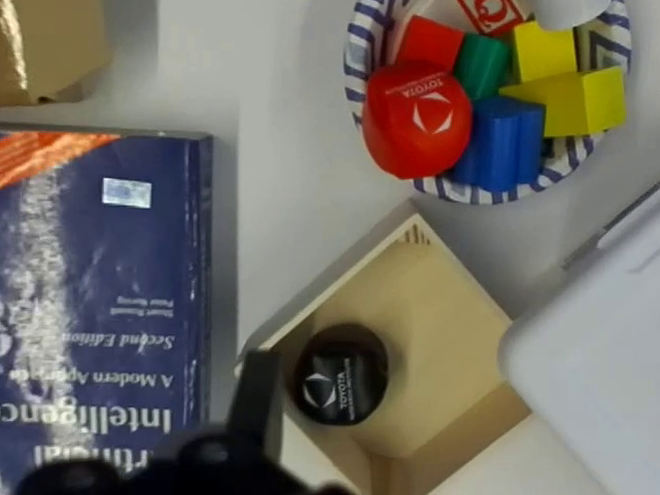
By what amount is the surface at (x=105, y=21) deeper than the red ball near (x=418, y=120)?
=> 2.4 inches
Estimate the camera's range to the surface at (x=341, y=432).
=> 18.4 inches
What's the distance between the black ball near (x=341, y=377) and the red ball near (x=418, y=120)?
=> 5.6 inches
How far back from the lens is the black ball near (x=341, y=377)?
=> 16.1 inches
depth of the patterned bowl near (x=366, y=46)
=> 16.0 inches
Depth reading at the surface at (x=53, y=296)?
=> 16.6 inches
Depth check: is the surface at (x=609, y=271) in front of the surface at (x=51, y=144) from the camera's point of view? (yes/no)
=> yes
Where along the depth axis is the surface at (x=548, y=122), counting from the camera?
=> 15.6 inches
